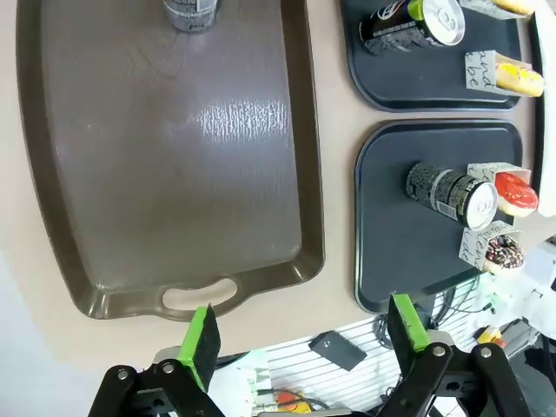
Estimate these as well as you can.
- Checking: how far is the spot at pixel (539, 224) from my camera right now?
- 20.6 inches
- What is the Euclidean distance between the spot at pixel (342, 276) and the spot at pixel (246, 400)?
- 15.6 inches
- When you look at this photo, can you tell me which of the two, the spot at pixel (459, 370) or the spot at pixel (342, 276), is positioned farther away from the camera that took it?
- The spot at pixel (342, 276)
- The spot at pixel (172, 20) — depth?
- 8.8 inches
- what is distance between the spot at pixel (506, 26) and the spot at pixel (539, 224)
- 16.4 inches
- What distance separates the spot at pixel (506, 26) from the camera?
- 13.2 inches
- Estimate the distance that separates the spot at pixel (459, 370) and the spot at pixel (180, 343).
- 14.0 inches
